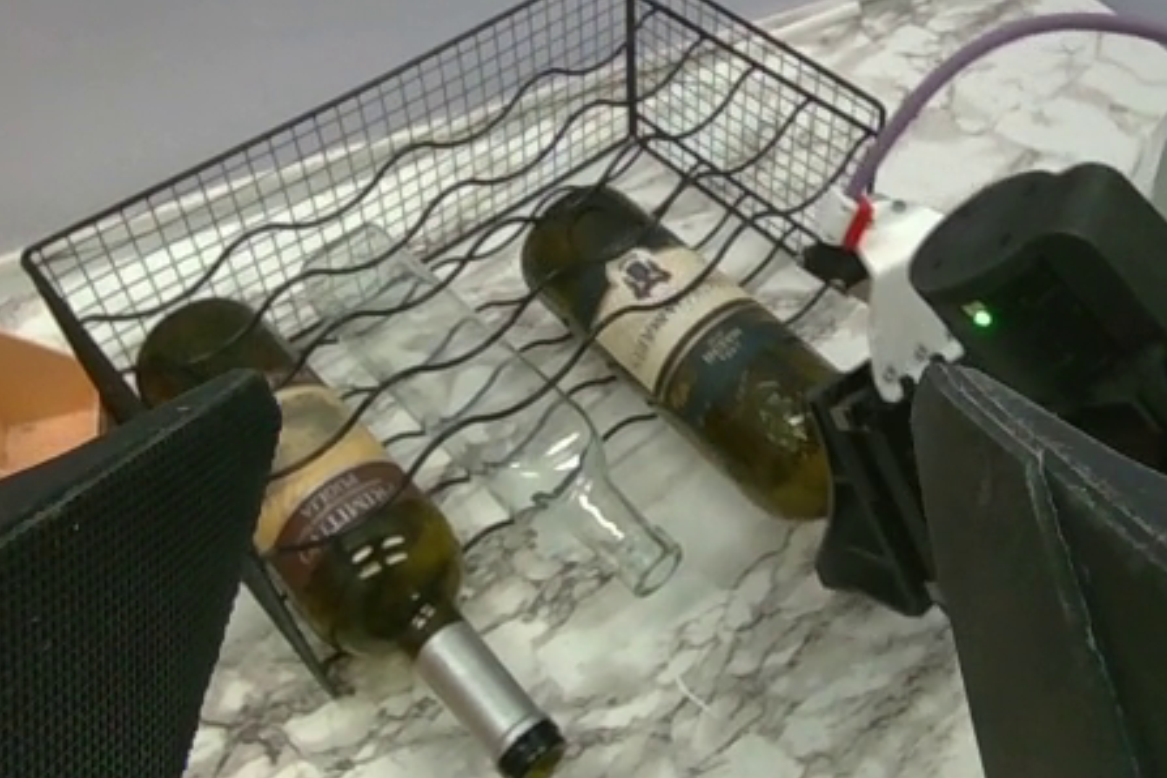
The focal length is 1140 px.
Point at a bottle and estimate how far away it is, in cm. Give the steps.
Position in the image: (356, 541)
Edge pixels: (294, 594), (423, 496)
Size in pixels = sqrt((423 - 294)^2 + (594 - 496)^2) = 162 px
Physical size ≈ 6.7 cm
Depth = focal length * physical size / size in pixels = 1140 * 6.7 / 162 = 47.1 cm
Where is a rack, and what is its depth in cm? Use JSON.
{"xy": [617, 84], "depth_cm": 81.6}
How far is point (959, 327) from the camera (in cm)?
35.2
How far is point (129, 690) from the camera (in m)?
0.11
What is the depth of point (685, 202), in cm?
73.9
